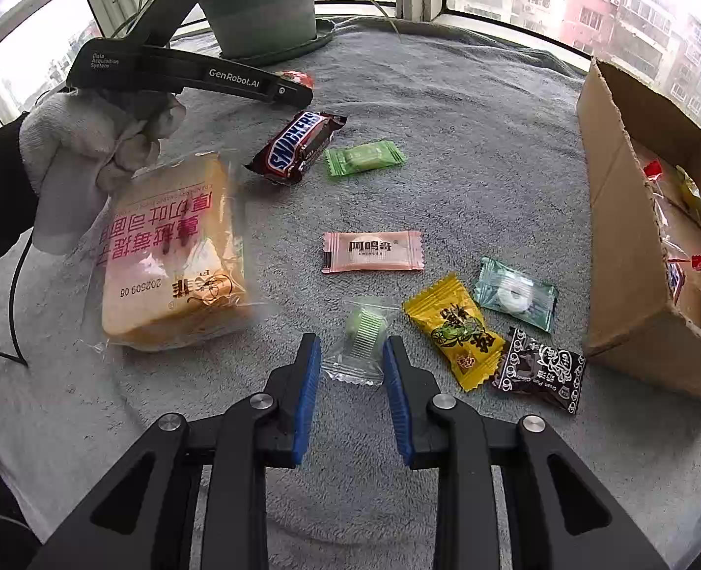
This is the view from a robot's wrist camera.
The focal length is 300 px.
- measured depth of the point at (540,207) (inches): 6.0
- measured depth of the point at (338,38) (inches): 11.2
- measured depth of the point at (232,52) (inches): 10.0
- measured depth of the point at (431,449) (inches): 2.6
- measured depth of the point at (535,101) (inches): 7.9
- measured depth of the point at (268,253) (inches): 6.1
